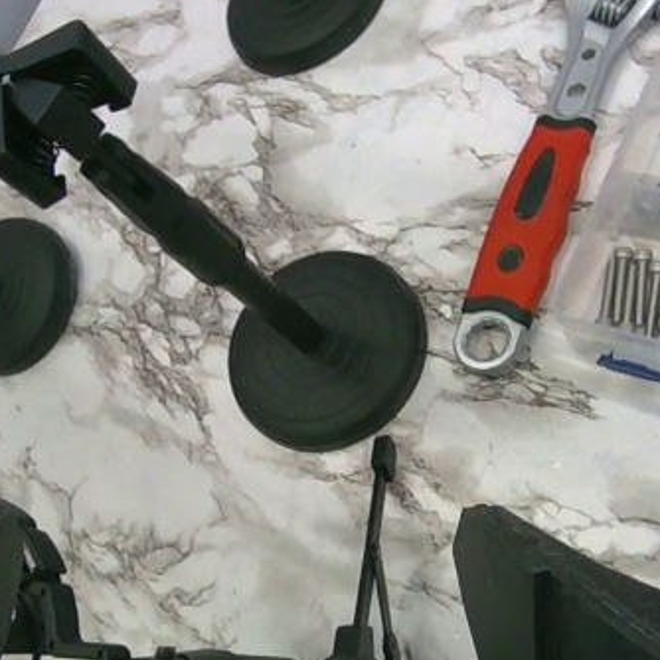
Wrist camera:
The sideways direction that takes the gripper toward the round-based stand at pixel column 313, row 402 is right.
Side of the gripper the thin stand at pixel column 327, row 356 is on (as seen in the image): right
